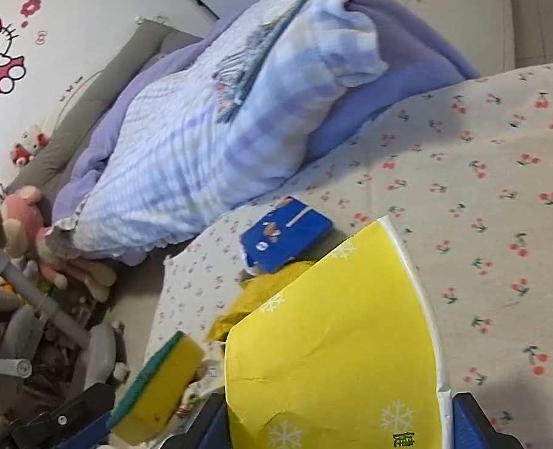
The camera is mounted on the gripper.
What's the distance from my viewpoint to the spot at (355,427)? approximately 91 mm
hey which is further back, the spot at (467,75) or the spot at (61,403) the spot at (61,403)
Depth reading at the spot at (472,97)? approximately 293 mm
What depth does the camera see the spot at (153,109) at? approximately 1361 mm
